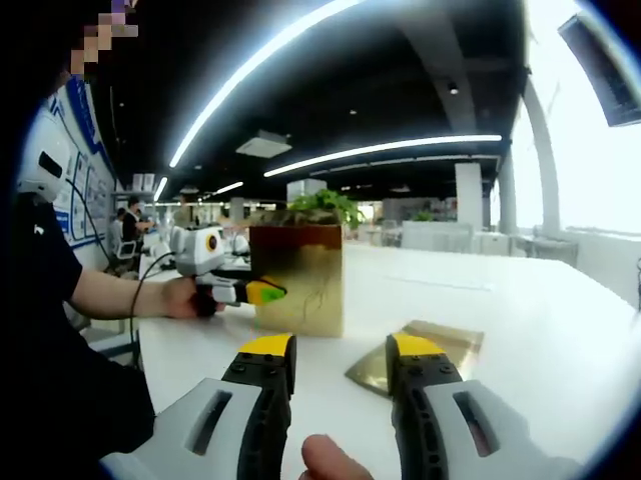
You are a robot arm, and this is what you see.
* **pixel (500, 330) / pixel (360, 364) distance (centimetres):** 23.0
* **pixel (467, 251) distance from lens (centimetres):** 104.6
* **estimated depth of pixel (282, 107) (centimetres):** 296.9
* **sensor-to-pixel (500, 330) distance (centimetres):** 23.6
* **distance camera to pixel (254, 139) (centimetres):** 370.0
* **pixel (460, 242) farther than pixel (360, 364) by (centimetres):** 87.6
